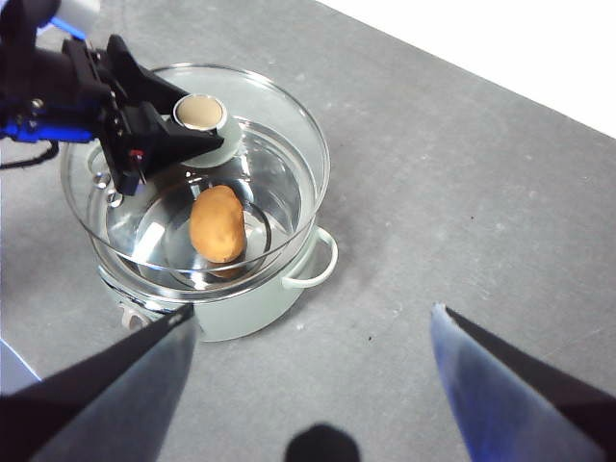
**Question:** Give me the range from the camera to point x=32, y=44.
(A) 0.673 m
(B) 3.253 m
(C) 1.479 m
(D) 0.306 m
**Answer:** (D)

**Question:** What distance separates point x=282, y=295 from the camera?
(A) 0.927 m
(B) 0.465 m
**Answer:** (B)

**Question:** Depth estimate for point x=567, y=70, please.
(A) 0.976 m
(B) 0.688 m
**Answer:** (B)

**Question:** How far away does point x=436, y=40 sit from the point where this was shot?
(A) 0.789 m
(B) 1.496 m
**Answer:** (A)

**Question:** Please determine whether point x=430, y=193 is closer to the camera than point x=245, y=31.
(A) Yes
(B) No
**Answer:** (A)

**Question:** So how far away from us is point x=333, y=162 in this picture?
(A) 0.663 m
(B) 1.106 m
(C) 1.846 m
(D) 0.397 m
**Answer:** (A)

